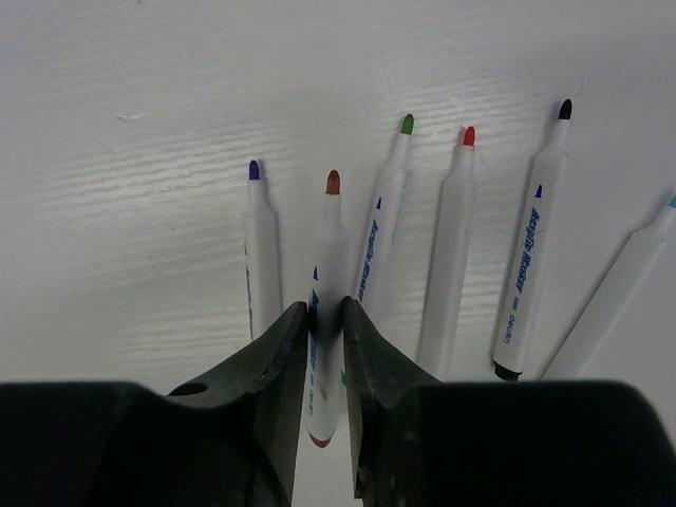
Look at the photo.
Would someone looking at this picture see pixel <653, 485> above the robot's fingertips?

No

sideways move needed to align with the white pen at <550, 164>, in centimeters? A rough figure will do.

Right: 9 cm

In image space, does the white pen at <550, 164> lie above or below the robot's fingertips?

Above

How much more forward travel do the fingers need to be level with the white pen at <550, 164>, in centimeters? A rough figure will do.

Around 5 cm

